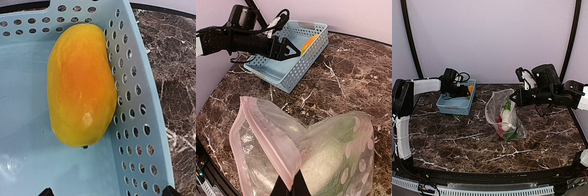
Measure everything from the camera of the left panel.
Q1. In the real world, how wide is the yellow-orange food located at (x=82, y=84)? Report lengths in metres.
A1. 0.057 metres

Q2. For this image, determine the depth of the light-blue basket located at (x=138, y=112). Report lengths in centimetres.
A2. 12.6 centimetres

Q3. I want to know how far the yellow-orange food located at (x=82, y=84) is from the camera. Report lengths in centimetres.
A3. 12.6 centimetres

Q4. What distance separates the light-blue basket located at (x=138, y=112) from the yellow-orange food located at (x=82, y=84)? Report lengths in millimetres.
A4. 48 millimetres

